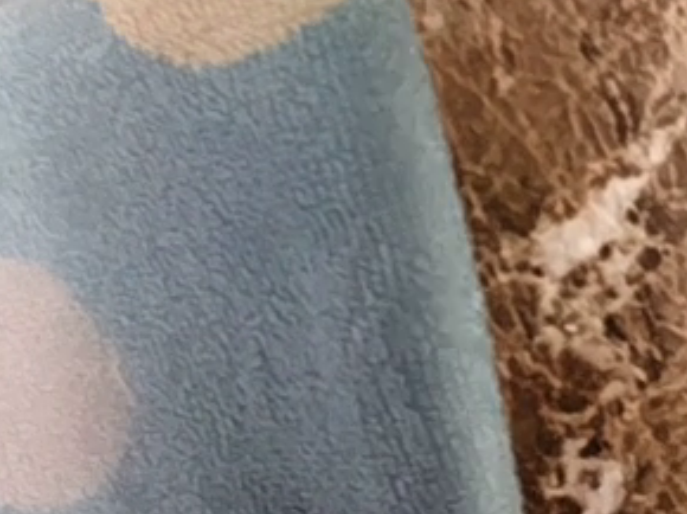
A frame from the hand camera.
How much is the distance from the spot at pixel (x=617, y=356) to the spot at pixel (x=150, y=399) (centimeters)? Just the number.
7.0

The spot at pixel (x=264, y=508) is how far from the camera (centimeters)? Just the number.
11.6

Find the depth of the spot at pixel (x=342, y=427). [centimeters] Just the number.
11.1

